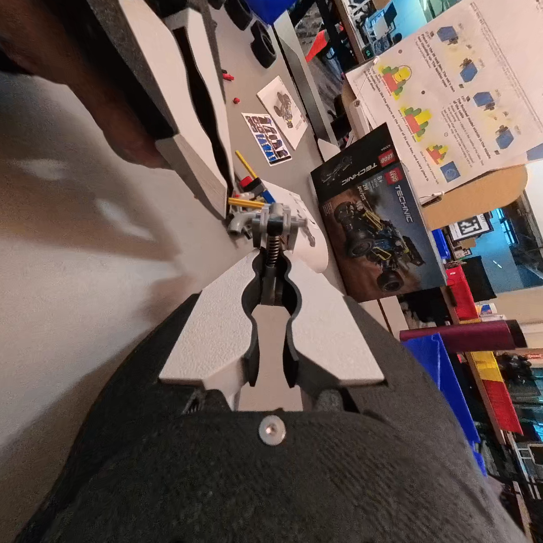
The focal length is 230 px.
lens-to-yellow axle seen at (246, 202) distance ... 154 mm
distance from camera to the grey sub-assembly seen at (275, 225) ... 119 mm
depth of point (356, 71) ... 425 mm
point (497, 339) distance to camera ... 462 mm
farther from viewpoint point (398, 191) vs point (275, 82) ... point (275, 82)
